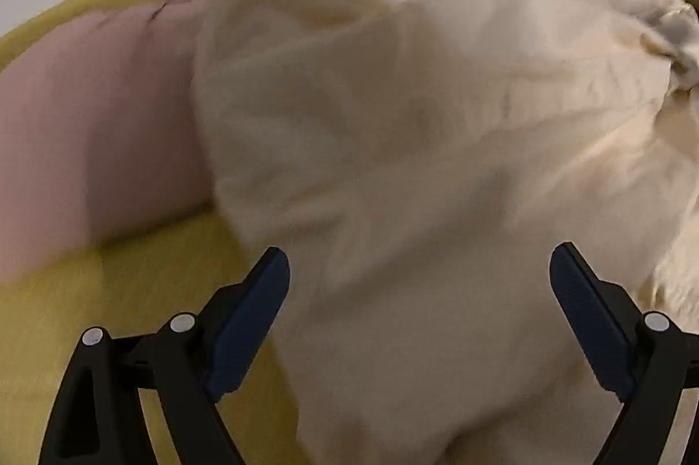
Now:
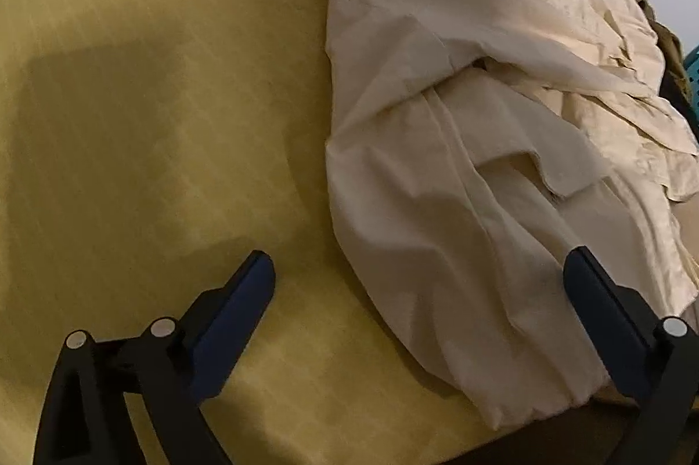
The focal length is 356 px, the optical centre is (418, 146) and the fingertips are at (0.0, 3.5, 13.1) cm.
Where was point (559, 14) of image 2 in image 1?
[587, 116]
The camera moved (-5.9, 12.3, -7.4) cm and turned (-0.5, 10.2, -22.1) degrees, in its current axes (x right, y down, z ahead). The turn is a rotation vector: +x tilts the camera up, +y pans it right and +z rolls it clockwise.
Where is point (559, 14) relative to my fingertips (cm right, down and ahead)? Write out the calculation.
Same point in image 1: (587, 116)
Lens distortion: too large to triangulate
Depth by eye ≈ 25.0 cm
Right of the camera ≈ 11.2 cm
Down from the camera ≈ -10.4 cm
Offset = (right, down, depth) − fingertips = (11.2, -10.4, 25.0) − (0.0, 3.5, 13.1) = (11.2, -13.9, 11.9) cm
Would closing now pinch that exact spot? no
